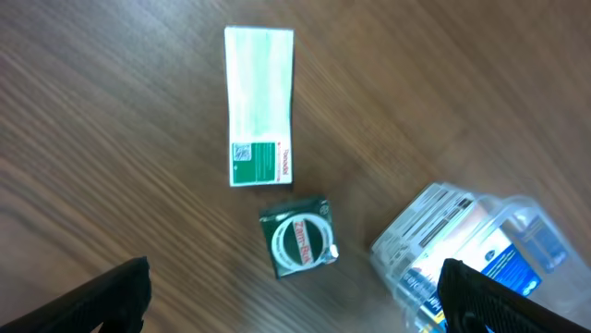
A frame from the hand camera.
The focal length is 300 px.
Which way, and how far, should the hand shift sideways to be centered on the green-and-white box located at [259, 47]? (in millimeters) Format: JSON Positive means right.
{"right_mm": -27}
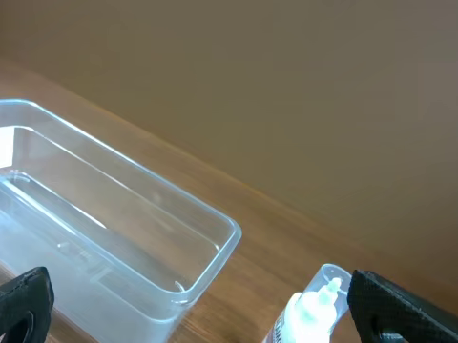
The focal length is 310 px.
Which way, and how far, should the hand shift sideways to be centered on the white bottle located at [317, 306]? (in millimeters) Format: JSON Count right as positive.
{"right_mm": 77}
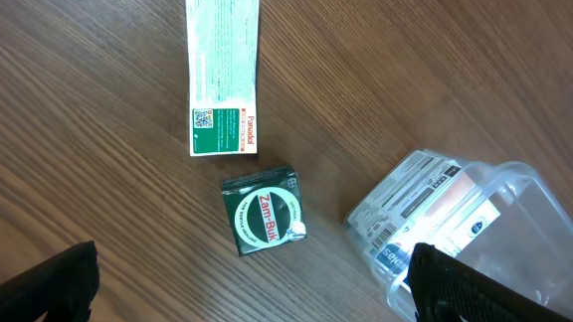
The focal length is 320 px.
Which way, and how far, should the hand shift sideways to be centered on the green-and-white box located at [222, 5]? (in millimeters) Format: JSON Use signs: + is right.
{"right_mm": -23}
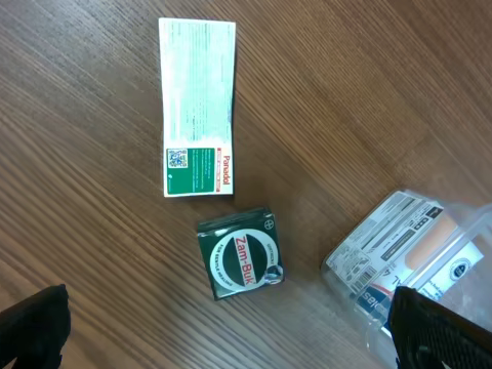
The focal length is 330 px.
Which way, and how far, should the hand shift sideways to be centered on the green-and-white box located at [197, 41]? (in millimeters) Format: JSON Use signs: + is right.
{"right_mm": -23}
